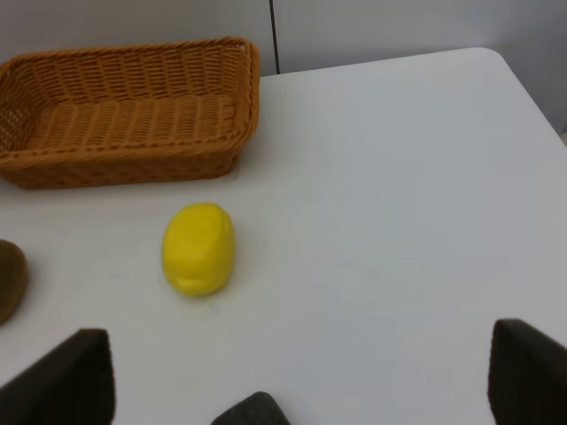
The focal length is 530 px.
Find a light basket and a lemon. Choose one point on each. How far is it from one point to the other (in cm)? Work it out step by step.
Light basket: pixel (134, 163), depth ~ 51.5 cm
Lemon: pixel (199, 249), depth ~ 41.9 cm
Gap in the image plane ~ 10.9 cm
Depth gap = 51.5 - 41.9 = 9.6 cm
Straight-line distance = sqrt(gap in the image plane**2 + depth gap**2) = sqrt(10.9**2 + 9.6**2) = 14.5 cm
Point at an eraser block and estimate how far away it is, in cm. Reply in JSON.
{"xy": [252, 410], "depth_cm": 36.9}
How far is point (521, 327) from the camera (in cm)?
11.0
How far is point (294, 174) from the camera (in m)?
0.550
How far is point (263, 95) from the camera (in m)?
0.649
